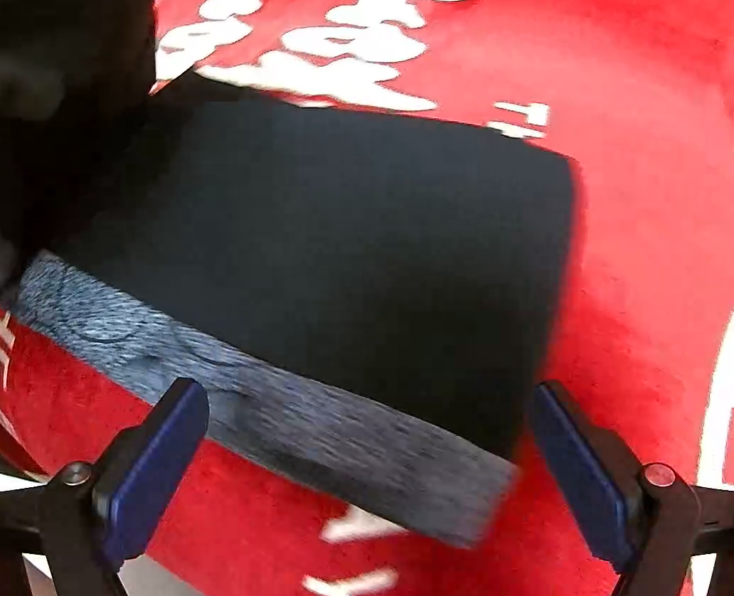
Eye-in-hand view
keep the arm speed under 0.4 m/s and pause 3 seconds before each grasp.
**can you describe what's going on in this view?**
a flat black item with a heathered grey band along one edge is lying on a bright red surface with white markings. two gripper fingers with blue pads reach in from the lower left and lower right. there's also something dark in the upper left corner.

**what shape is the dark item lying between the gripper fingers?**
roughly a rectangle

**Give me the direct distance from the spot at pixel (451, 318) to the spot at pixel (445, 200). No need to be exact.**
roughly 55 mm

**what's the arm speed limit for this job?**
the arm speed should stay under 0.4 m/s.

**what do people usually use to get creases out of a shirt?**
an iron or a steamer

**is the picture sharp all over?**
no, it's a bit blurry in places

